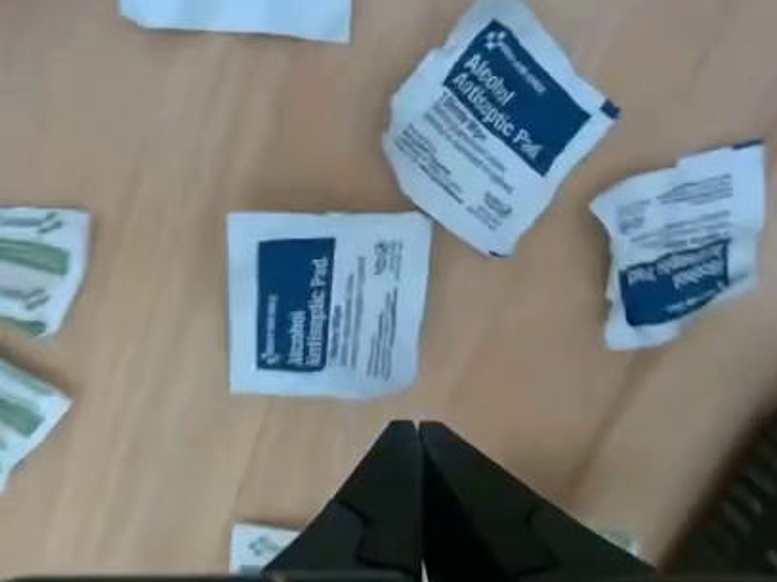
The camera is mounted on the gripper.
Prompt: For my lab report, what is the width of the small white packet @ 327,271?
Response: 1.9 inches

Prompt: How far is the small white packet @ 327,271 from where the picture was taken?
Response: 5.9 inches

